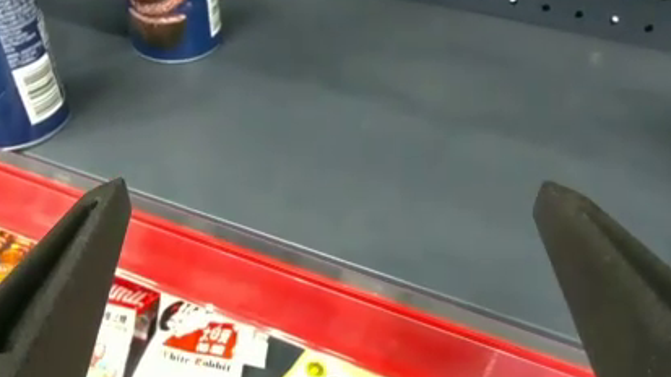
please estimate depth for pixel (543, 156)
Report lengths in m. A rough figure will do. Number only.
0.32

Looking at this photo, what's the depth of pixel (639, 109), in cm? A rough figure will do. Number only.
37

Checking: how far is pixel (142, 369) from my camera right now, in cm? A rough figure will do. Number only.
61

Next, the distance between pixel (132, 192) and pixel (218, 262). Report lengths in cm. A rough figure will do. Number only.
6

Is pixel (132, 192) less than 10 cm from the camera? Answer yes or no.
no

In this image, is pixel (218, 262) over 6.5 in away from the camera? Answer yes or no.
yes

